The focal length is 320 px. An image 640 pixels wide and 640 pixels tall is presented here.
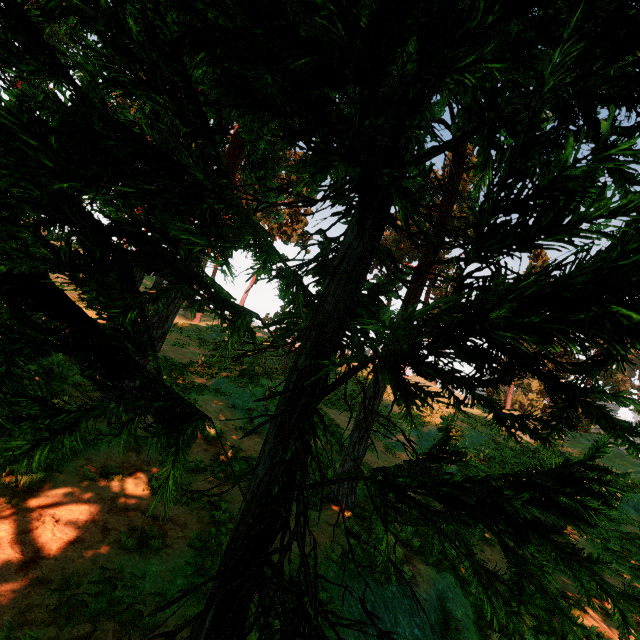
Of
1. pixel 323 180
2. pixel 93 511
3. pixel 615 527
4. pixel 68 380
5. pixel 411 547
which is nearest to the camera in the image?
pixel 323 180

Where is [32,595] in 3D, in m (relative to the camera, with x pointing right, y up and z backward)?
(-4.11, -3.94, -4.57)

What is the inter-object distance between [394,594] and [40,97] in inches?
369

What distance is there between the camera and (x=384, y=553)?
216cm

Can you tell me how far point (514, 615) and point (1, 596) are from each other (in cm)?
643

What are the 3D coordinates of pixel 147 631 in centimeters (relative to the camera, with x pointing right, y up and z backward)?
(-252, -456, -468)

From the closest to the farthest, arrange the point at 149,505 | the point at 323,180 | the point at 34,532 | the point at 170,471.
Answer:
the point at 170,471 < the point at 323,180 < the point at 34,532 < the point at 149,505

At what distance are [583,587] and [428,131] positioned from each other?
4.73 m

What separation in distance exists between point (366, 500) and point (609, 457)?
123 ft

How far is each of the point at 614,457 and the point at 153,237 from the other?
156 ft

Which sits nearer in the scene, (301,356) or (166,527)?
(301,356)

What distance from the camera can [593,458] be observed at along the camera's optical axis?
3.05 m

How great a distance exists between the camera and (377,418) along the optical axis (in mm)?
23344

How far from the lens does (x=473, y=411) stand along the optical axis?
117 ft

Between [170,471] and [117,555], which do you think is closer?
[170,471]

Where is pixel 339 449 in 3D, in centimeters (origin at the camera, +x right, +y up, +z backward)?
(85, -565, -1397)

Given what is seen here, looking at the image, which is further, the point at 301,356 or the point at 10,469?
the point at 10,469

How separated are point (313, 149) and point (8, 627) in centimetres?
676

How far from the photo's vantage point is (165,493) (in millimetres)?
1898

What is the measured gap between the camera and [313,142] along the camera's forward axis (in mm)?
2281

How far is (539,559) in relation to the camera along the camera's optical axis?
12.1ft

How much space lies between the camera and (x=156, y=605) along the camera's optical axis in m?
5.07

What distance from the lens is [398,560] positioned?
7566mm
